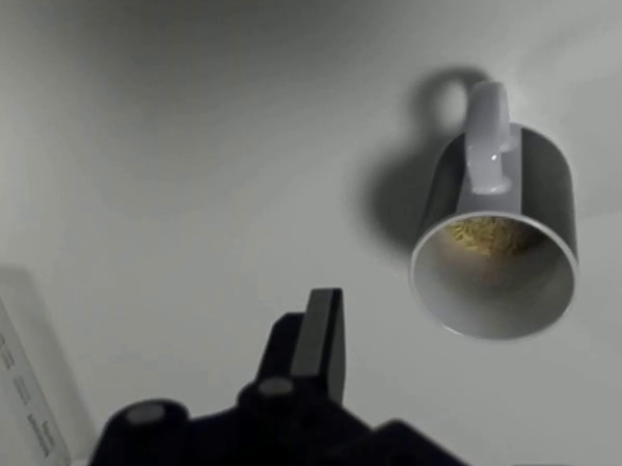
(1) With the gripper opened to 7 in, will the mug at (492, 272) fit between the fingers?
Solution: yes
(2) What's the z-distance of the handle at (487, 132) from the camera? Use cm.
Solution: It's about 34.5 cm away.
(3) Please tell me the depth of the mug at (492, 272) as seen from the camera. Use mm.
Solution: The camera is 443 mm from the mug at (492, 272).
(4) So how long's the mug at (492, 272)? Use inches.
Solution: My estimate is 4.9 in.
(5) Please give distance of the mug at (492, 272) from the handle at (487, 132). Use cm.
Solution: I'd say 12.4 cm.
